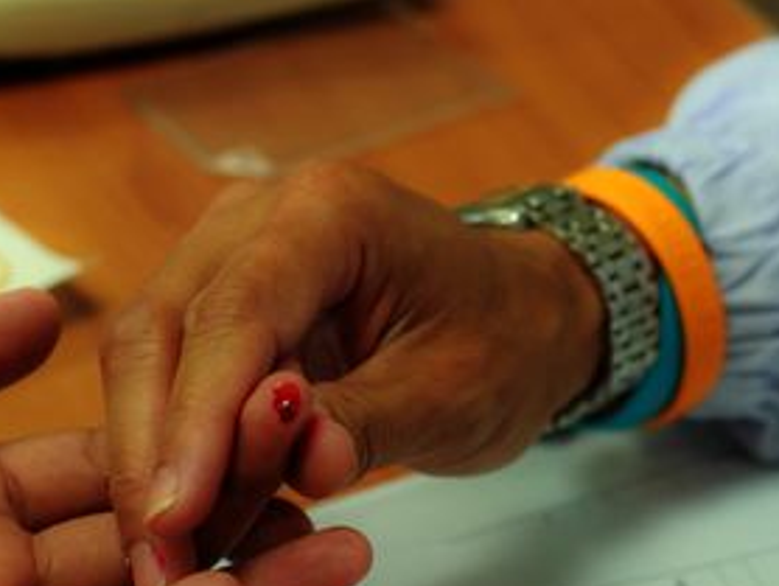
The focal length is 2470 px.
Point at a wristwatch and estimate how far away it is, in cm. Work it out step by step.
Pixel: (606, 270)
Endpoints: (542, 186), (640, 379)
Size in pixels = sqrt((640 - 542)^2 + (379 - 186)^2) = 216 px
True size: about 5.0 cm
Distance from the camera = focal length * true size / size in pixels = 2470 * 5.0 / 216 = 57.2 cm
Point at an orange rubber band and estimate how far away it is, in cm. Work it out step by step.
Pixel: (676, 273)
Endpoints: (626, 172), (713, 388)
Size in pixels = sqrt((713 - 626)^2 + (388 - 172)^2) = 233 px
True size: about 5.4 cm
Distance from the camera = focal length * true size / size in pixels = 2470 * 5.4 / 233 = 57.2 cm
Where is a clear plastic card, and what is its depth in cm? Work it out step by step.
Pixel: (315, 91)
Endpoints: (144, 116), (477, 63)
Size in pixels = sqrt((477 - 144)^2 + (116 - 63)^2) = 337 px
True size: about 9.2 cm
Distance from the camera = focal length * true size / size in pixels = 2470 * 9.2 / 337 = 67.4 cm
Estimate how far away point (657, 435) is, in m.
0.595
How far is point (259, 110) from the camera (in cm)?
66.9
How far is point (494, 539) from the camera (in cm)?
55.7
